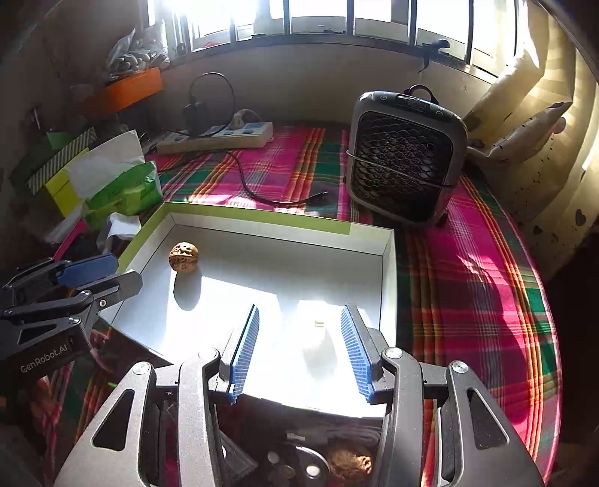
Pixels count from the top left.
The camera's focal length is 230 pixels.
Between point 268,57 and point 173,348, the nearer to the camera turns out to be point 173,348.
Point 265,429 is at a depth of 120 millimeters.
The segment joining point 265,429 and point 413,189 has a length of 234 millimeters.
